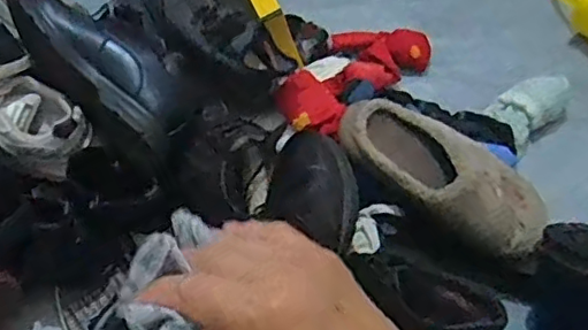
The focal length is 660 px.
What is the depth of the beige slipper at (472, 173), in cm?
80.2
